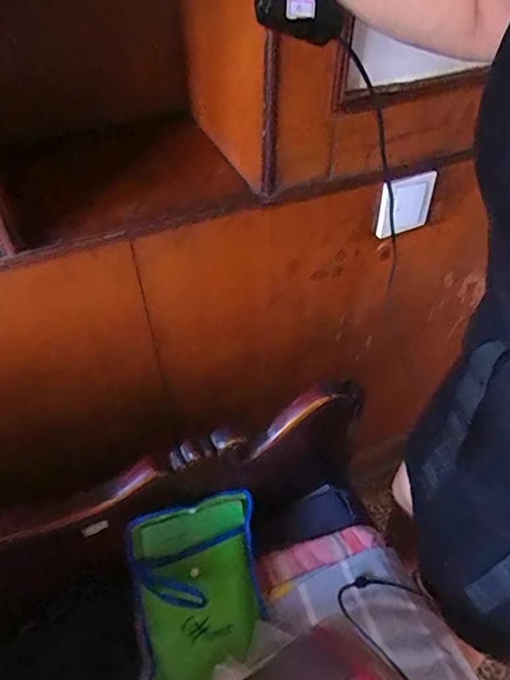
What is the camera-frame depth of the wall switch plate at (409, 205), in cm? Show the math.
Edges: (436, 170), (377, 238)
Physical size across the view ≈ 13.2 cm
Size in pixels = sqrt((436 - 377)^2 + (238 - 170)^2) = 90 px
Focal length ≈ 490 px
Depth = focal length * physical size / size in pixels = 490 * 13.2 / 90 = 71.9 cm
